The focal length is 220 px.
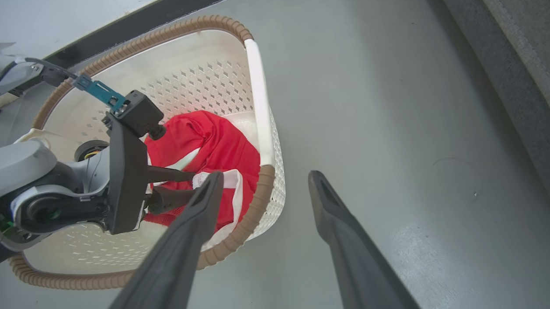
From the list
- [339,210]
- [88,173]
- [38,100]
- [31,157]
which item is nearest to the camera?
[339,210]

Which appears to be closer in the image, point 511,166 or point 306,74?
point 511,166

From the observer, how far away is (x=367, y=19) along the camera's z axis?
34.2cm

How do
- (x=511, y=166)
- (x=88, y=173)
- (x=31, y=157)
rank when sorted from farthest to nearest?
(x=511, y=166) → (x=88, y=173) → (x=31, y=157)

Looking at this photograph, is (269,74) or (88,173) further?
(269,74)

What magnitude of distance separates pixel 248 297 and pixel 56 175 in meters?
0.235

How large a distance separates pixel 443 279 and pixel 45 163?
1.210ft

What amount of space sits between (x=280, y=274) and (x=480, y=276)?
21.3cm

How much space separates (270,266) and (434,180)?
0.221 meters

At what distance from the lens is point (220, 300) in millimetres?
266

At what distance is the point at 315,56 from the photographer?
1.146ft

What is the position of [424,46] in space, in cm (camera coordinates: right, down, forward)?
(20.3, -14.6, 30.0)

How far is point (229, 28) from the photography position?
0.206 metres

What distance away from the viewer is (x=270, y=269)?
262 mm

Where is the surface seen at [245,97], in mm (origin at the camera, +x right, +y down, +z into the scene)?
(-41, -77, 304)

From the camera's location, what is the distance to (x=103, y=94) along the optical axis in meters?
0.183

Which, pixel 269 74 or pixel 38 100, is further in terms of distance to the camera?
pixel 38 100

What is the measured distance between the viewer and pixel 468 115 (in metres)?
0.256

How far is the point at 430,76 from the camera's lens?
28.5 cm

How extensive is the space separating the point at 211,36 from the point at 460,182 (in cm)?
31.1

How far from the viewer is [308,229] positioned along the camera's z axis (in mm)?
267

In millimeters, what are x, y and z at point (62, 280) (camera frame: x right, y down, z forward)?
(-168, 99, 153)

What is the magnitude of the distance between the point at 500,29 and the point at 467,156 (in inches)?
5.29
